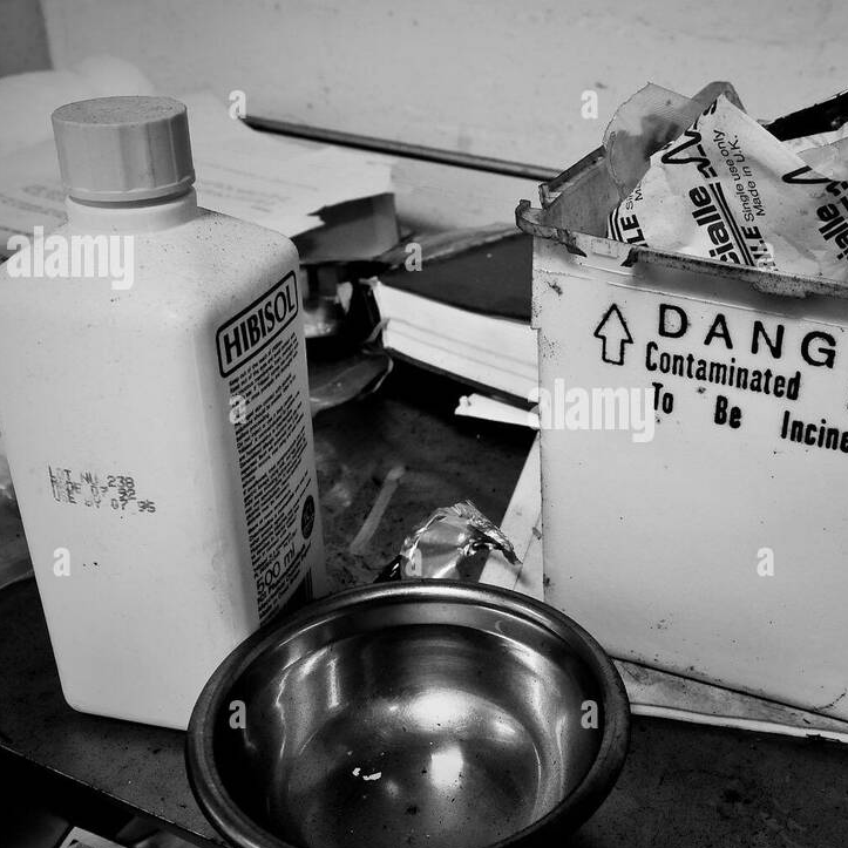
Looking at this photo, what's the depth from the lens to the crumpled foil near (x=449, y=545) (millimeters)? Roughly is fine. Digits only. 479
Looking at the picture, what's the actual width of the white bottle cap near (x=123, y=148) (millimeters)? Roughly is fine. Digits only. 38
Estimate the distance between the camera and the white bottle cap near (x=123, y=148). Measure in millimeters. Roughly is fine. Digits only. 357
